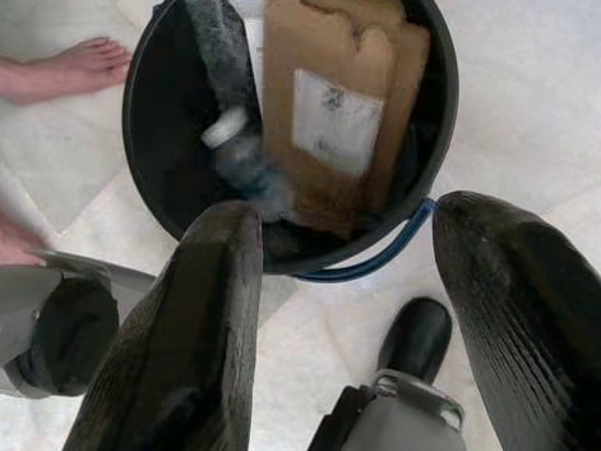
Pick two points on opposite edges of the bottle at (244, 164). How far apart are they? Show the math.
True span ≈ 13.0 cm
Edges: (218, 120), (277, 219)
Span in the image = √((277 − 218)² + (219 − 120)²) = 115 px
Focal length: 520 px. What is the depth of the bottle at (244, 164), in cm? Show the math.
Depth = focal length × true span ÷ span in the image = 520 × 13.0 ÷ 115 = 58.8 cm
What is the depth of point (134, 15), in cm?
81.7
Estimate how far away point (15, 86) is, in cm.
80.3
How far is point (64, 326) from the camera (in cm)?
32.9
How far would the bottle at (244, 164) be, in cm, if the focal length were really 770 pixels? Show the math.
Depth = focal length × true span ÷ span in the image = 770 × 13.0 ÷ 115 = 87.0 cm
